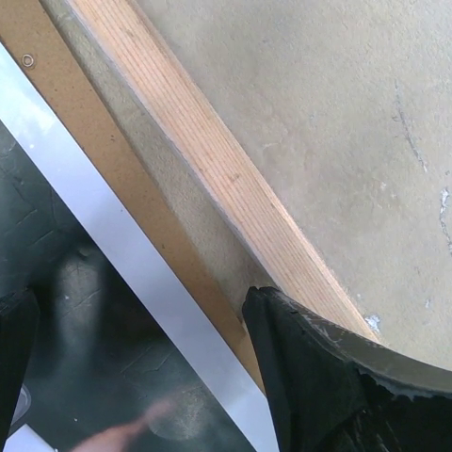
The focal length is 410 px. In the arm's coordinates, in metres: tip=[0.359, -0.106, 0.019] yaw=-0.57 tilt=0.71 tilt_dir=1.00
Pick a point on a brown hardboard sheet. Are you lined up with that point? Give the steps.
Brown hardboard sheet: pixel (20, 23)
Going straight down, the gripper lands at: (145, 295)
Error right in the image ≈ -0.042 m
Error up in the image ≈ 0.095 m
Image right, in the arm's axes = (cos(yaw), sin(yaw)) = (cos(-0.57), sin(-0.57)) = (0.842, -0.540)
Image up, in the arm's axes = (-sin(yaw), cos(yaw)) = (0.540, 0.842)
Move = error right × image right + error up × image up = -0.042 × (0.842, -0.540) + 0.095 × (0.540, 0.842) = (0.016, 0.103) m
Target = tip + move = (0.359, -0.106) + (0.016, 0.103) = (0.375, -0.003) m
Length of the move = √(0.016² + 0.103²) = 0.104 m
Lined up (within 0.02 m)? 0.104 ≥ 0.02, so no
